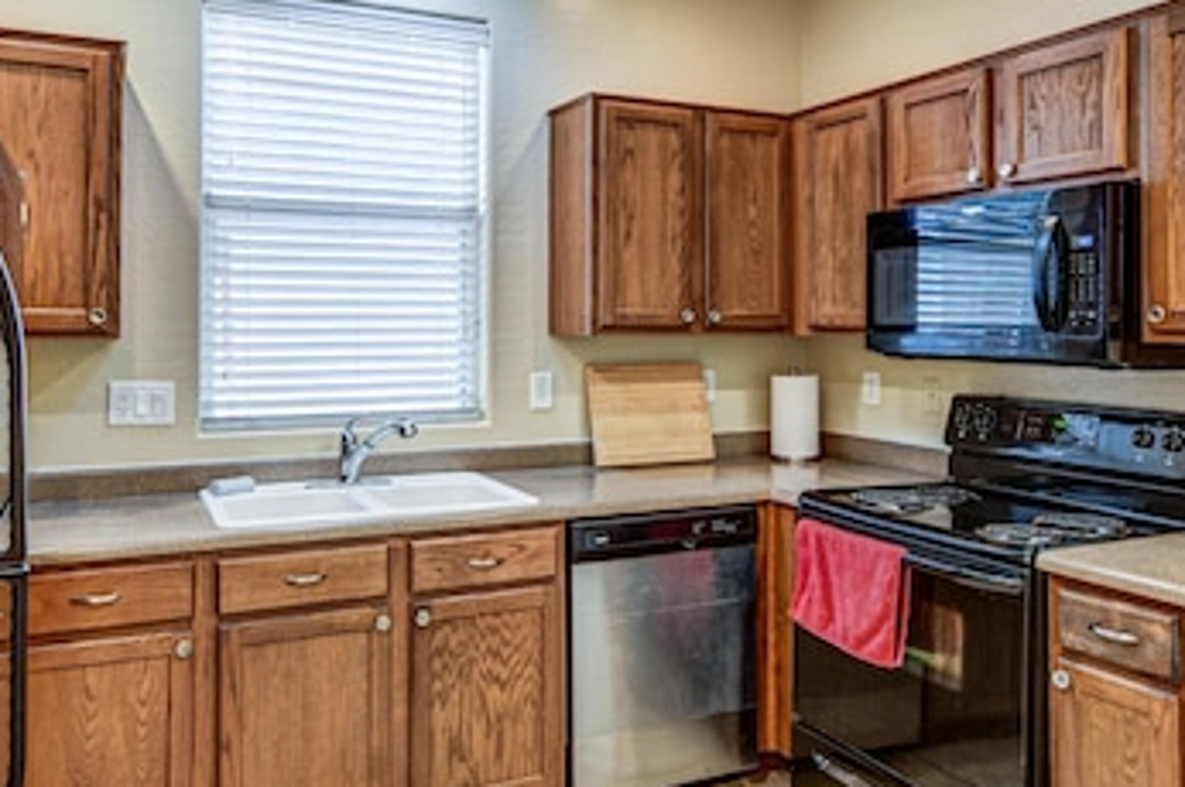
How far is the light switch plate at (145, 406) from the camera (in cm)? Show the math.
Edges: (106, 402), (176, 402)
True size ≈ 19.9 cm
Size in the image = 176 - 106 = 70 px
Focal length ≈ 1020 px
Depth = focal length · true size / size in the image = 1020 · 19.9 / 70 = 290.0 cm
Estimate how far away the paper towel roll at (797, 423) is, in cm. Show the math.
Edges: (794, 372), (794, 463)
True size ≈ 33.1 cm
Size in the image = 463 - 372 = 91 px
Depth = focal length · true size / size in the image = 1020 · 33.1 / 91 = 371.0 cm
